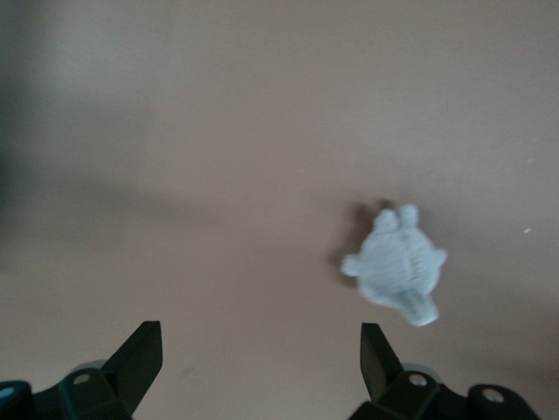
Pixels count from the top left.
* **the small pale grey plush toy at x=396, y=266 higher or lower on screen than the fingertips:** Higher.
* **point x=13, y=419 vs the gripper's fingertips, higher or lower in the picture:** Lower.
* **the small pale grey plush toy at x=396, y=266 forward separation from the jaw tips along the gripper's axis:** 8 in.
